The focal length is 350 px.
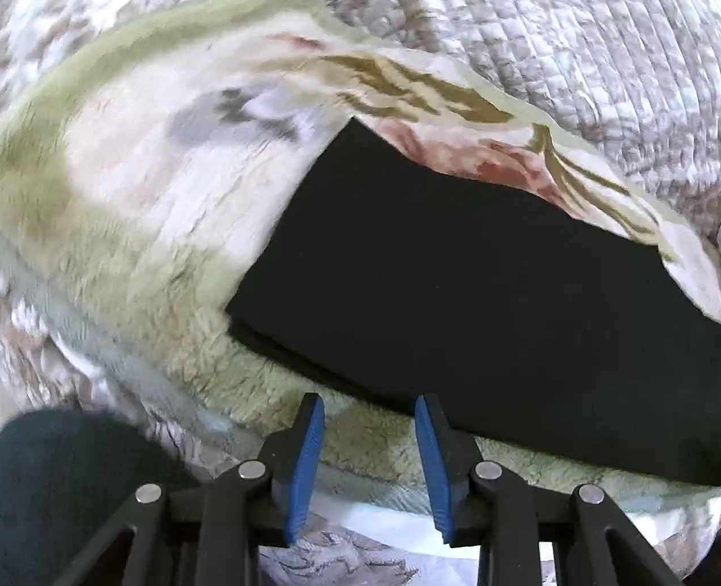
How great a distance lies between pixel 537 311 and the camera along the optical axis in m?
0.171

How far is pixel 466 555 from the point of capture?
0.117m

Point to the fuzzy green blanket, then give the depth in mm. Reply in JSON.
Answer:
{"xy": [105, 238], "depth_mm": 123}

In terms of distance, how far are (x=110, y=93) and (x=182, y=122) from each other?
2.19 inches

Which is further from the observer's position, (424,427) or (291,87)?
(291,87)

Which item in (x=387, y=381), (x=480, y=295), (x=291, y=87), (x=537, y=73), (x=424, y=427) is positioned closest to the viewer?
(x=424, y=427)

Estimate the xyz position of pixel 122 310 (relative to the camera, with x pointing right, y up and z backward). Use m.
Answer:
(-0.090, -0.006, -0.110)

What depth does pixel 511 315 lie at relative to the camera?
165mm

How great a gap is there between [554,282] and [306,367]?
0.153 m

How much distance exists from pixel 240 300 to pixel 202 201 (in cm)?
5.2

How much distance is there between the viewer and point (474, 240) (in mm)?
184

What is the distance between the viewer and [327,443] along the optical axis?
0.119 meters

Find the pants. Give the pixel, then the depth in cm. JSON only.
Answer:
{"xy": [486, 290], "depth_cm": 16.8}

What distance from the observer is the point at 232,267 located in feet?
0.430

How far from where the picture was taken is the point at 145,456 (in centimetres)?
10.7

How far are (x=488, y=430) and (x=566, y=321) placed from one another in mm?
87

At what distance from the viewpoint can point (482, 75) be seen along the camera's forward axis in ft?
1.383

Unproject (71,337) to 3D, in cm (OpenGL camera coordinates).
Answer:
(-11.6, -1.6, -10.4)

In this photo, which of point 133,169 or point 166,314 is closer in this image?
point 166,314
